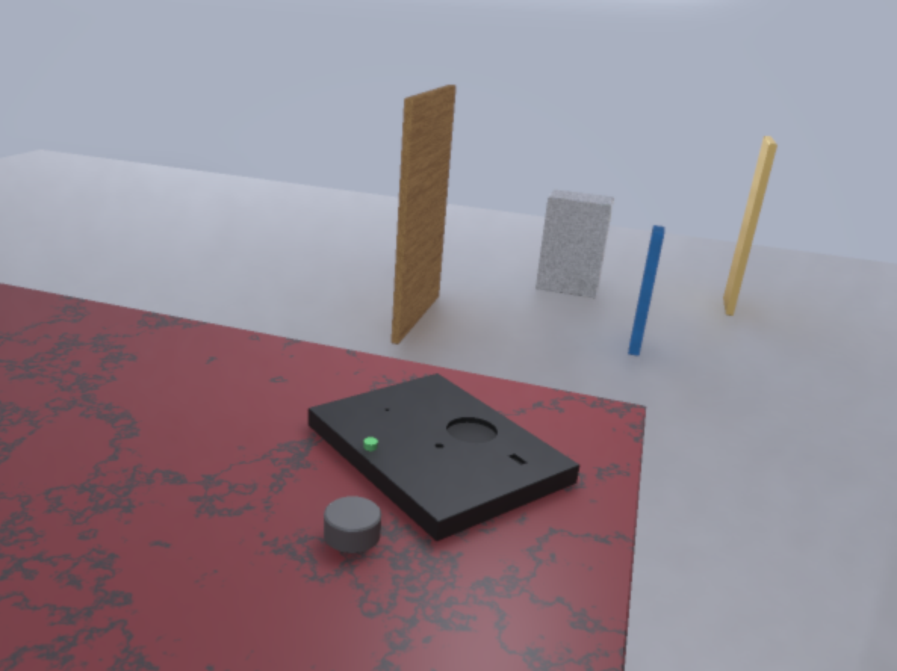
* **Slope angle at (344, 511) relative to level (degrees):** 0°
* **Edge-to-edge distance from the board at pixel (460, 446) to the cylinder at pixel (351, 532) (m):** 0.03 m
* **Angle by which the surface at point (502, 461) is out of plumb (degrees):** 89°
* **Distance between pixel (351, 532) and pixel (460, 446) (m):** 0.15 m
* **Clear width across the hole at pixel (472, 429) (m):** 0.05 m
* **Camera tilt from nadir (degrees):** 67°
